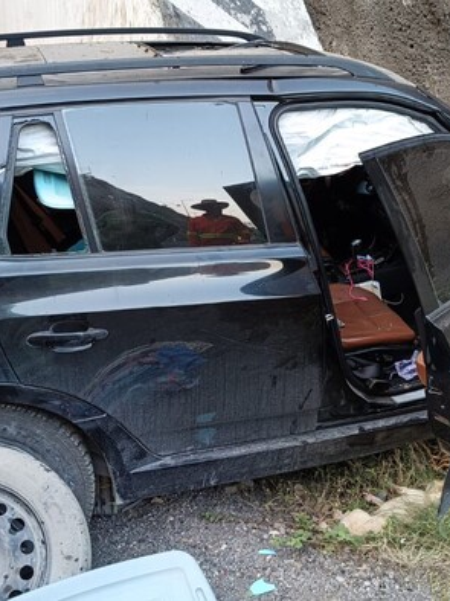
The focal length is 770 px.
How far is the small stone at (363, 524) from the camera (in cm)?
304.8
